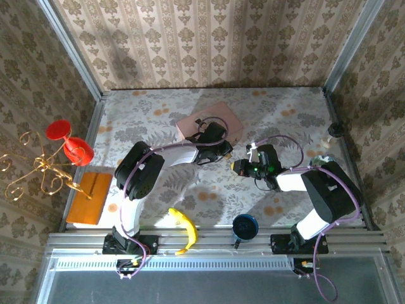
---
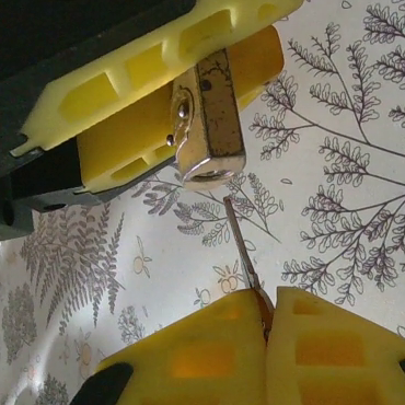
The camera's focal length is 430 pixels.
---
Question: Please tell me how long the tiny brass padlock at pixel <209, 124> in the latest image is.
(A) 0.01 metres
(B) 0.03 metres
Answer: B

